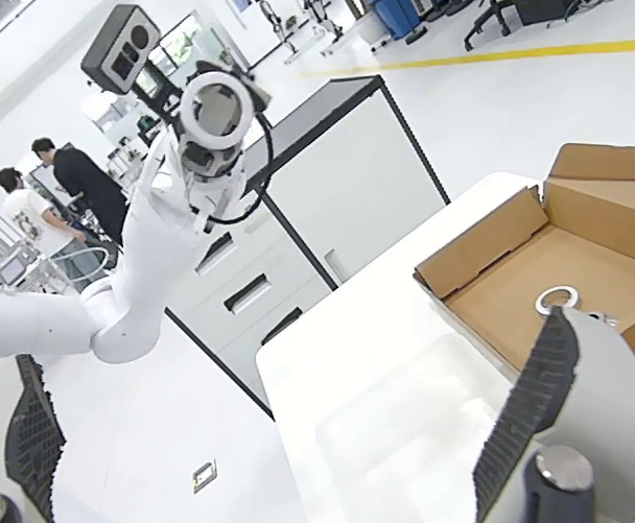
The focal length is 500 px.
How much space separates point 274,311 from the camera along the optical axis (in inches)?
47.76

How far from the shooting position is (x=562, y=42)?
10.718 feet

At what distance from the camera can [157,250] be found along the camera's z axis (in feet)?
1.97

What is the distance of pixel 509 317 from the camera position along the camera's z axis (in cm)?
65.7

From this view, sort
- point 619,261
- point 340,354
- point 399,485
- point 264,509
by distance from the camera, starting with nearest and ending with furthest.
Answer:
1. point 399,485
2. point 619,261
3. point 340,354
4. point 264,509

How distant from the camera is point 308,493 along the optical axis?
0.61 m

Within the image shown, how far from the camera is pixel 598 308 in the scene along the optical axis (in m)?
0.59

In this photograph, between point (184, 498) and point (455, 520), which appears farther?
point (184, 498)

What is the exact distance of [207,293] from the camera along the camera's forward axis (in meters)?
1.17

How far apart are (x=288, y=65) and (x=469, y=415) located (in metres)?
5.88

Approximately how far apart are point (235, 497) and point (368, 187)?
1218 millimetres

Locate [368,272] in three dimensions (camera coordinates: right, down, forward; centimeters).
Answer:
(8.5, 2.6, 97.9)

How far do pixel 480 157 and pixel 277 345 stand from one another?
2.17 m

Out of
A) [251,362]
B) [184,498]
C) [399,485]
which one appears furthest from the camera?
[184,498]

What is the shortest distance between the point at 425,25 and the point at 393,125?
14.361 ft

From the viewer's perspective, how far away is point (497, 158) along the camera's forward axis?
267.0cm

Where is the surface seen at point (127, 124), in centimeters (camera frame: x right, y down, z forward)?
(-224.2, -155.1, 594.5)

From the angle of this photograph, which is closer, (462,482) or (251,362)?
(462,482)

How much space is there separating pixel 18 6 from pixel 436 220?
20.941 feet

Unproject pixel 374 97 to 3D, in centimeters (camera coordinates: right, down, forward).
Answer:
(11.0, -34.8, 113.9)

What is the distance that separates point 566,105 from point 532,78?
582mm

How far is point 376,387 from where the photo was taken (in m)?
0.70

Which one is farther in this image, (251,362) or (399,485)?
(251,362)
